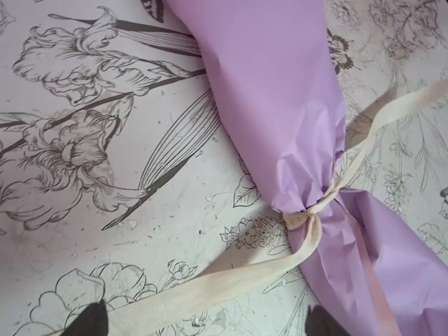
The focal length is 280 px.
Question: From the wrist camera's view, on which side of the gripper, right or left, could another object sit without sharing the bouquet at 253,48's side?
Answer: Left

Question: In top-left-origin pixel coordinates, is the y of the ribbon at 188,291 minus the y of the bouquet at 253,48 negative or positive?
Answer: Positive

